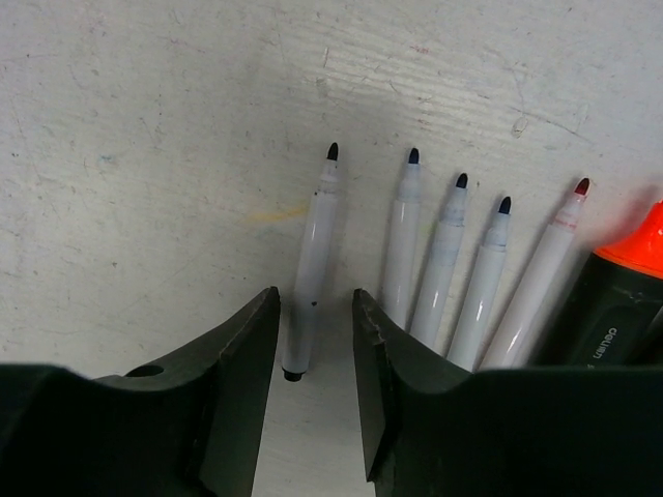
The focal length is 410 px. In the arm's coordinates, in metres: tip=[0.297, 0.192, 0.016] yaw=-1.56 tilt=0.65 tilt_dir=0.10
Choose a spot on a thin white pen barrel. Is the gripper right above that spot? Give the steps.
Thin white pen barrel: at (544, 264)
Spot straight below the gripper: (314, 298)
Offset right in the picture: about 0.079 m
Offset up in the picture: about 0.016 m
Picture right, in the arm's axes = (cos(yaw), sin(yaw)) = (cos(-1.56), sin(-1.56)) = (0.011, -1.000)
Picture up, in the arm's axes = (-sin(yaw), cos(yaw)) = (1.000, 0.011)
Move = offset right * picture right + offset up * picture up = 0.079 * (0.011, -1.000) + 0.016 * (1.000, 0.011) = (0.017, -0.079) m
Target = tip + move = (0.297, 0.192) + (0.017, -0.079) = (0.314, 0.113) m
Distance to move = sqrt(0.017^2 + (-0.079)^2) = 0.081 m
Lined up (within 0.02 m)? 0.081 >= 0.02, so no
